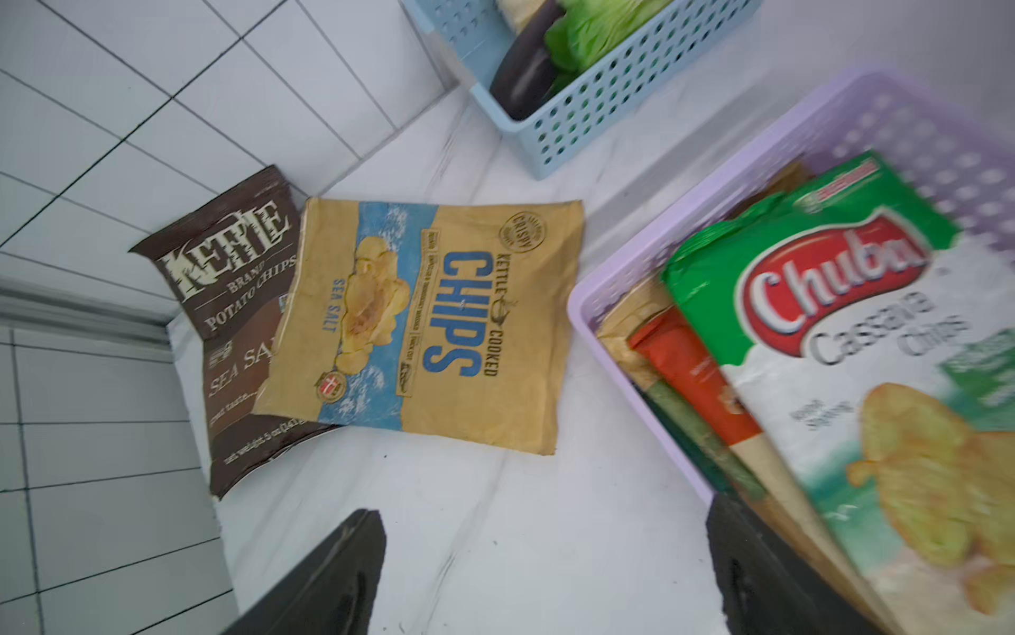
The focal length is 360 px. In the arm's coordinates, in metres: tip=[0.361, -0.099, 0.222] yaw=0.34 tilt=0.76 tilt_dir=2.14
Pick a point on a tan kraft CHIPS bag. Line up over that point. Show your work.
Tan kraft CHIPS bag: at (439, 314)
Spot straight below the gripper: (579, 455)
Gap right in the picture ≈ -0.119 m
Gap up in the picture ≈ 0.112 m
Picture right, in the arm's axes = (cos(yaw), sin(yaw)) = (cos(0.34), sin(0.34)) = (0.943, 0.333)
Picture up, in the arm's axes = (-sin(yaw), cos(yaw)) = (-0.333, 0.943)
Move = gap right × picture right + gap up × picture up = -0.119 × (0.943, 0.333) + 0.112 × (-0.333, 0.943) = (-0.150, 0.066) m
New position = tip + move = (0.361, -0.099) + (-0.150, 0.066) = (0.211, -0.033) m
Length of the move = √((-0.150)² + 0.066²) = 0.164 m
Lined up before moving (within 0.02 m)? 0.164 ≥ 0.02, so no
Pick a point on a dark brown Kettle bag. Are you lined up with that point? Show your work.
Dark brown Kettle bag: at (236, 264)
Spot straight below the gripper: (579, 455)
Gap right in the picture ≈ -0.366 m
Gap up in the picture ≈ 0.182 m
Picture right, in the arm's axes = (cos(yaw), sin(yaw)) = (cos(0.34), sin(0.34)) = (0.943, 0.333)
Picture up, in the arm's axes = (-sin(yaw), cos(yaw)) = (-0.333, 0.943)
Move = gap right × picture right + gap up × picture up = -0.366 × (0.943, 0.333) + 0.182 × (-0.333, 0.943) = (-0.406, 0.050) m
New position = tip + move = (0.361, -0.099) + (-0.406, 0.050) = (-0.045, -0.049) m
Length of the move = √((-0.406)² + 0.050²) = 0.409 m
Lined up (within 0.02 m)? 0.409 ≥ 0.02, so no
